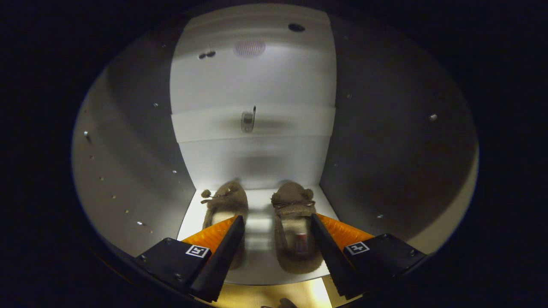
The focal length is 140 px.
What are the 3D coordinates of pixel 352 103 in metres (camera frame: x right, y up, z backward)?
(0.127, 0.110, -0.198)

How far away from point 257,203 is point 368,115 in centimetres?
30.6

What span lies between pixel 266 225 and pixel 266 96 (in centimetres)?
29.0

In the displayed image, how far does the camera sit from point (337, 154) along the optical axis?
0.272 metres

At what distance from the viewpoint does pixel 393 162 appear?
0.128m

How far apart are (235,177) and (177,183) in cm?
14.7

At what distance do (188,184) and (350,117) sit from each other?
0.396 m

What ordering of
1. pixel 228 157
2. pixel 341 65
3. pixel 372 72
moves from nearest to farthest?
1. pixel 372 72
2. pixel 341 65
3. pixel 228 157

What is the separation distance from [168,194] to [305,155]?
12.38 inches

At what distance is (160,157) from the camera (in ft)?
0.638

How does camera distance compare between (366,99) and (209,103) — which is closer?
(366,99)

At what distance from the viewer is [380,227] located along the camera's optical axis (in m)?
0.137

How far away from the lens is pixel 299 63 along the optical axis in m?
0.204

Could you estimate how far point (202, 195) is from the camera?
0.243 m

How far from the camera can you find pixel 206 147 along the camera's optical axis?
277mm

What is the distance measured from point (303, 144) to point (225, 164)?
0.184 metres

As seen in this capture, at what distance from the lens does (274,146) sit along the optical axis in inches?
11.67

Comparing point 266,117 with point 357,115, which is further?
point 266,117

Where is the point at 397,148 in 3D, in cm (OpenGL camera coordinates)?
(14.1, 1.5, -12.1)

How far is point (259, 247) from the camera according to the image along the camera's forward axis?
20.9 cm

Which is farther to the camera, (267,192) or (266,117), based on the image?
(267,192)

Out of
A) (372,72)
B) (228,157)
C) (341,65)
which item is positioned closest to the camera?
(372,72)

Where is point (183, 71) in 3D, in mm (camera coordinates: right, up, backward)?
(-188, 203, -174)
